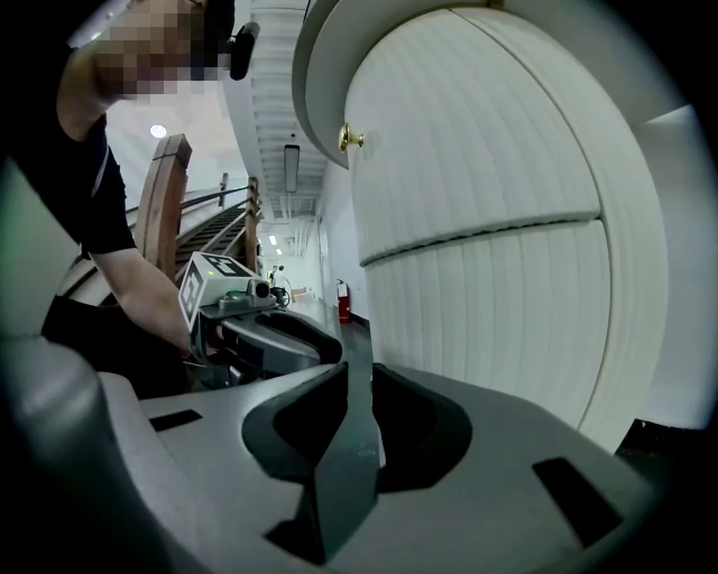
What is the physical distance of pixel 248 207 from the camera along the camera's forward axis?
2596 mm

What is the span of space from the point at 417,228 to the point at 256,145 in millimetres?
3243

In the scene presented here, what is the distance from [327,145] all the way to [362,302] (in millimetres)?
1515

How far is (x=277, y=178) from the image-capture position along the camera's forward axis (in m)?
3.225

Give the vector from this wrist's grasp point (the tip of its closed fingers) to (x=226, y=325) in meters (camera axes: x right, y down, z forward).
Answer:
(-0.119, -0.013, 0.030)

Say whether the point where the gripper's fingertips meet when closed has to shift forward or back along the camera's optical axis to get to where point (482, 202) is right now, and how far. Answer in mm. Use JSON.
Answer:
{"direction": "back", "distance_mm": 40}

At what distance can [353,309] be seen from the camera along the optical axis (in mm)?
2012

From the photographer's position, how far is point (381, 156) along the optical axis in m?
0.118

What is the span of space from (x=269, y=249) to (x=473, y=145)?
17.335 ft

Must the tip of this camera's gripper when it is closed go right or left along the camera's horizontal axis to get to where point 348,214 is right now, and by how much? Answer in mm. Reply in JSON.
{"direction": "left", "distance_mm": 106}

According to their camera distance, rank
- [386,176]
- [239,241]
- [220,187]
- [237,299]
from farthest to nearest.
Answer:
[220,187], [239,241], [237,299], [386,176]

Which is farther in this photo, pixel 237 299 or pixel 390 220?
pixel 237 299

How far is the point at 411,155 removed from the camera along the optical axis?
0.095m

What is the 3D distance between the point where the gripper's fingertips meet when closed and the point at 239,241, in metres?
2.969

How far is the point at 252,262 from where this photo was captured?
2.622 metres

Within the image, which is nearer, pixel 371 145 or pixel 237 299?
pixel 371 145

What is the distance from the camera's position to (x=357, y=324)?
187.0cm

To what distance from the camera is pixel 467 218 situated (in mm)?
75

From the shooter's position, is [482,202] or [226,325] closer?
[482,202]

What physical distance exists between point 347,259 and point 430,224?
2061 mm

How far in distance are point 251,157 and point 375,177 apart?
133.54 inches

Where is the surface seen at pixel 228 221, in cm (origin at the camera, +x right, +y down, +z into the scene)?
(-161.7, -77.9, 175.2)

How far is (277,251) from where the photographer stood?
457.8 centimetres

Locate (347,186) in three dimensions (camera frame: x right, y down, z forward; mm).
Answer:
(-130, -1174, 1888)

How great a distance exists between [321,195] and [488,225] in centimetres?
434.6

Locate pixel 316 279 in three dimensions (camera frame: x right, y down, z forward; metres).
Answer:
(-1.138, -0.113, 4.635)

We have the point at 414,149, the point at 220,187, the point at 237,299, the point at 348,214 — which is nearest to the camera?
the point at 414,149
